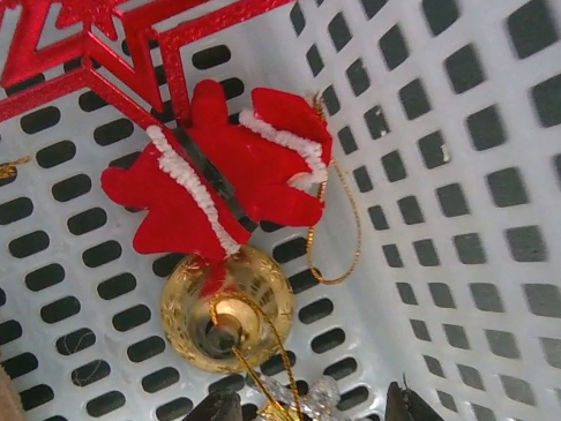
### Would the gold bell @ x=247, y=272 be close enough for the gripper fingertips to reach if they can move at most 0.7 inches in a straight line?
no

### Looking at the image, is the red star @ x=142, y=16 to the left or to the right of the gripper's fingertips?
left

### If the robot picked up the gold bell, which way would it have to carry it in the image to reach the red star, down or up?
up

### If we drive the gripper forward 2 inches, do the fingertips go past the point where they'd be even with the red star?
yes

